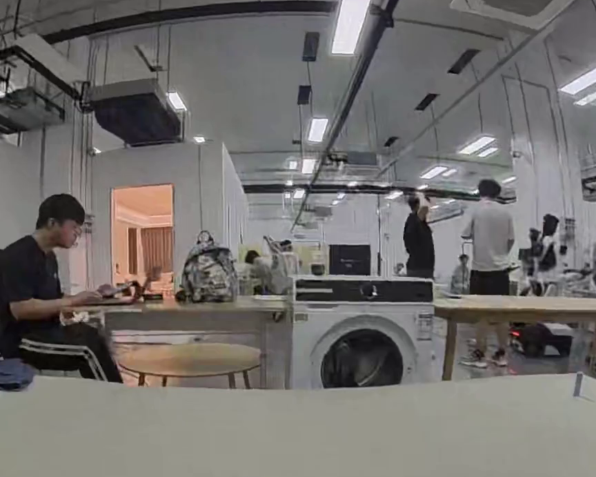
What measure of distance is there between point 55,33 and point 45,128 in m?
2.329

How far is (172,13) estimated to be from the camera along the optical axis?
381.4 cm

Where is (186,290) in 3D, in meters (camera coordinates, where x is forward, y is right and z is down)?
(1.757, -0.514, 0.234)

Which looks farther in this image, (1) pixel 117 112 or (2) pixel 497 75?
(2) pixel 497 75

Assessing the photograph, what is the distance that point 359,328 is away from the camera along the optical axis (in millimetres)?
1542

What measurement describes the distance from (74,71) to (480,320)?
494.5cm

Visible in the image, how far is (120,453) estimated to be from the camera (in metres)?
0.542

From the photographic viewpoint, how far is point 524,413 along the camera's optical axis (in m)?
0.780

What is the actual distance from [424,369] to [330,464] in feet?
3.664

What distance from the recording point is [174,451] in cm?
57.5

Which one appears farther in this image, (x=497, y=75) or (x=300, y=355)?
(x=497, y=75)

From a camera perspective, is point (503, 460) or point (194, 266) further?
point (194, 266)

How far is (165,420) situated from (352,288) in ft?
3.188

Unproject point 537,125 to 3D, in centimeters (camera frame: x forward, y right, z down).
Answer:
(611.8, 421.3, -211.9)

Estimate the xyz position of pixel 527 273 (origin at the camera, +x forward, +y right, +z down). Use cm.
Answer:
(489.5, 315.5, 31.4)

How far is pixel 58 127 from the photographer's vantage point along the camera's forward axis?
18.315 feet

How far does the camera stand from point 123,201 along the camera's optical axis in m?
6.662

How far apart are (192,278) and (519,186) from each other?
21.714 feet

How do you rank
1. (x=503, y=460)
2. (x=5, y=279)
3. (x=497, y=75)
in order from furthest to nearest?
(x=497, y=75), (x=5, y=279), (x=503, y=460)

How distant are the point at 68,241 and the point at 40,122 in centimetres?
506.5

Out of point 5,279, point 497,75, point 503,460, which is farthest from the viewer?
point 497,75

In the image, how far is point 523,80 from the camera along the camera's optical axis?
614.6 centimetres

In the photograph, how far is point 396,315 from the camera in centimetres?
154.9
